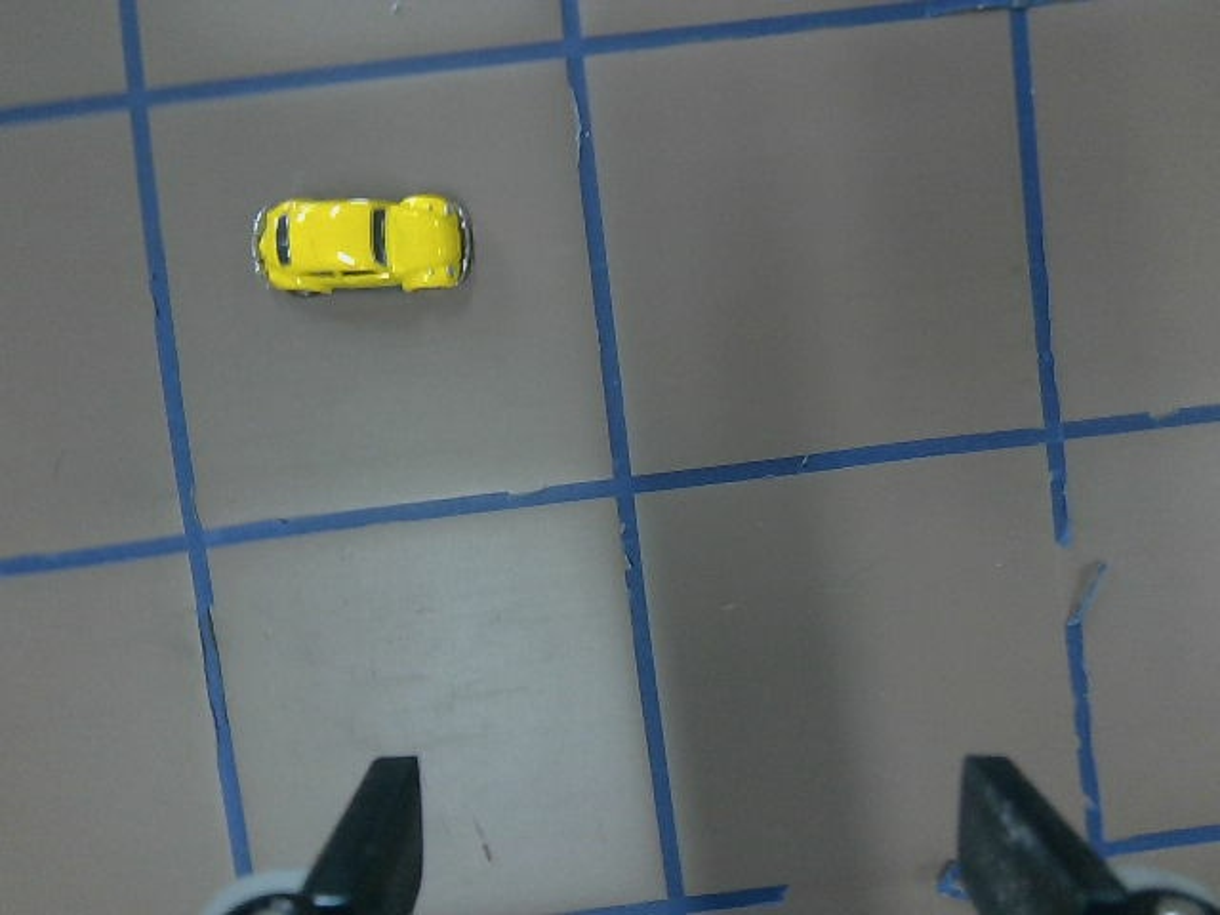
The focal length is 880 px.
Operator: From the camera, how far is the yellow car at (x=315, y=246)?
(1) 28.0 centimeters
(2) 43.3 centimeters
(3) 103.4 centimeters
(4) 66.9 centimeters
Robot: 2
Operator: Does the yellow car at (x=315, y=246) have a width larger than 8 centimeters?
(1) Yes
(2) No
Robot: 2
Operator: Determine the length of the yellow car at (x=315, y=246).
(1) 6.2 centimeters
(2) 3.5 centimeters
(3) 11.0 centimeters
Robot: 3
